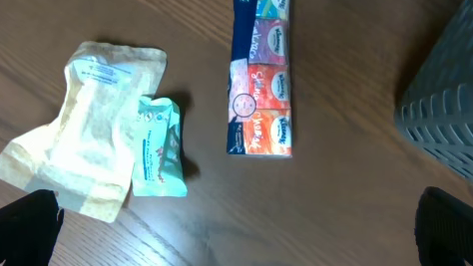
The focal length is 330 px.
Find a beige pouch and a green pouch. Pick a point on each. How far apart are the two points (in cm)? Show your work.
Beige pouch: at (71, 158), depth ~ 40.1 cm
Green pouch: at (157, 174), depth ~ 38.1 cm
Offset across the image ~ 11.1 cm
Depth offset = 40.1 - 38.1 = 2.0 cm
Distance = sqrt(offset across the image**2 + depth offset**2) = sqrt(11.1**2 + 2.0**2) = 11.3 cm
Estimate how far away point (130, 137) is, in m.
0.418
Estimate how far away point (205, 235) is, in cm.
41.0
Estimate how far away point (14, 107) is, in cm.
44.8
